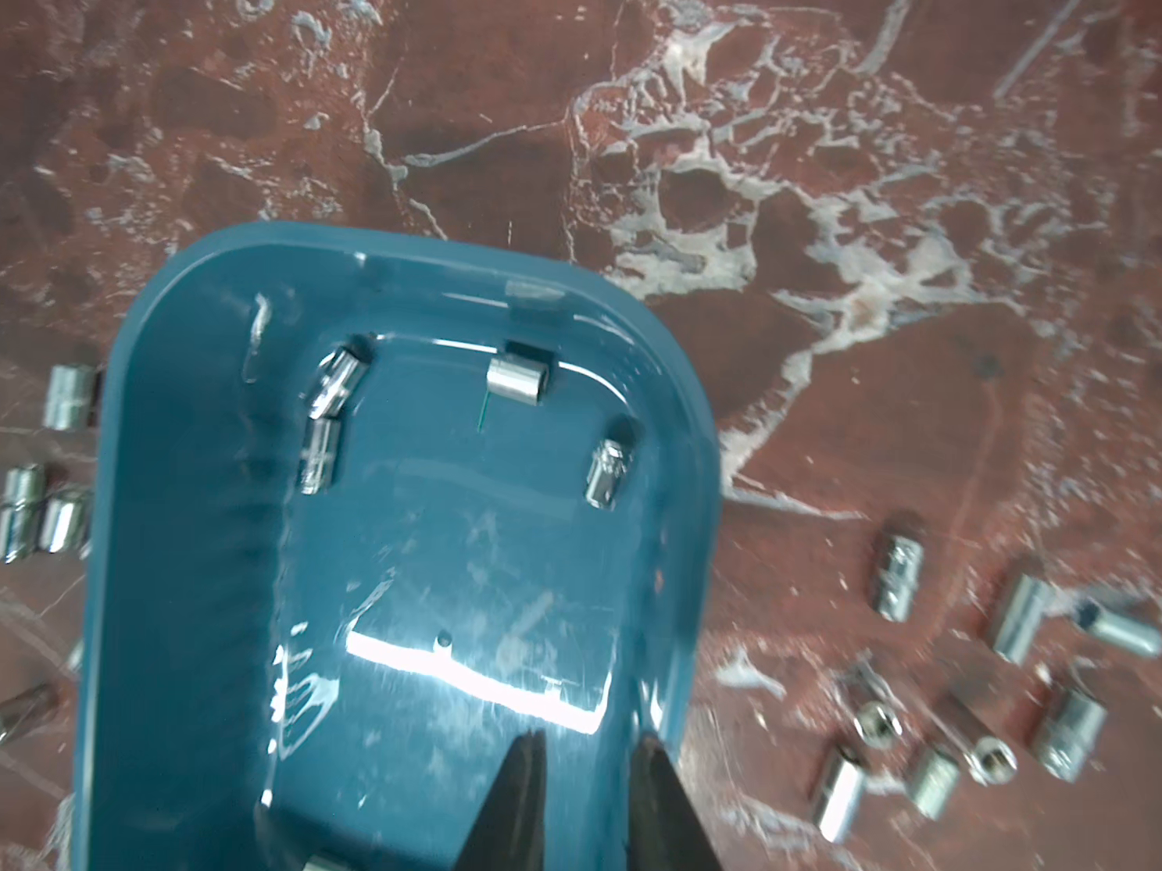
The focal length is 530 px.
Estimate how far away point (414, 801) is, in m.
0.209
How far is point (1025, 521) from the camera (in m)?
0.177
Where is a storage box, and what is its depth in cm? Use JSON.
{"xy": [186, 567], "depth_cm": 16.9}
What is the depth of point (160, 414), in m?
0.153
